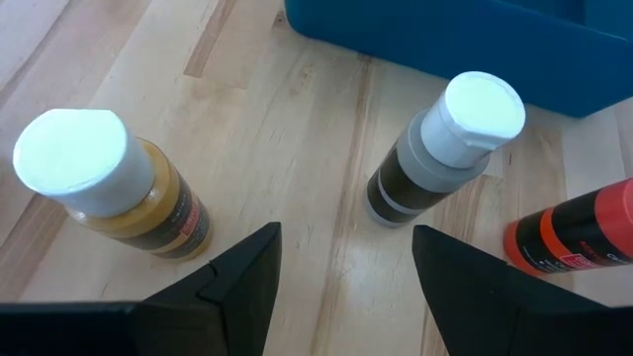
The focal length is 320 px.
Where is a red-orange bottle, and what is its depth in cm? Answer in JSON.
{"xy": [573, 237], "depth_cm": 14.5}
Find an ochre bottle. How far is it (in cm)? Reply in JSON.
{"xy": [109, 193], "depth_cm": 8.5}
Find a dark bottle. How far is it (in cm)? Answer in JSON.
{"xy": [441, 148], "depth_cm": 10.8}
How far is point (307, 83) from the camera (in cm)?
21.7
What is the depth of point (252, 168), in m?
0.191
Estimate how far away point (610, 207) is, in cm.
13.0
